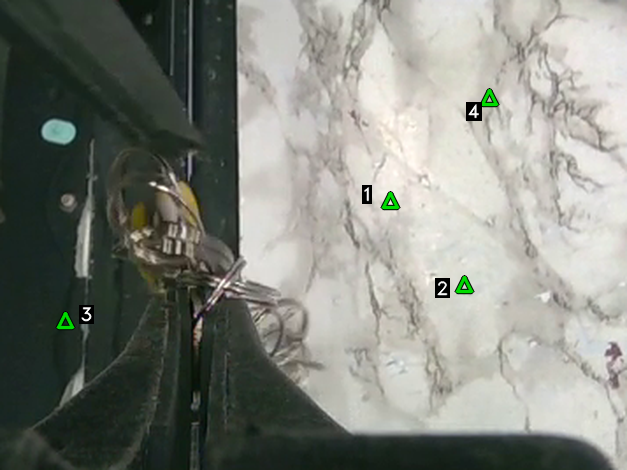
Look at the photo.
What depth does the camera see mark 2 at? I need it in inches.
~16.2 inches
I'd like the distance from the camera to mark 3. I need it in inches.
~15.9 inches
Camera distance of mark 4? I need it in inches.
~17.5 inches
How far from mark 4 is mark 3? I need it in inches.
~11.7 inches
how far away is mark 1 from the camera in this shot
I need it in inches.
~16.8 inches
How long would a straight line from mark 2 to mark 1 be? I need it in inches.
~2.6 inches
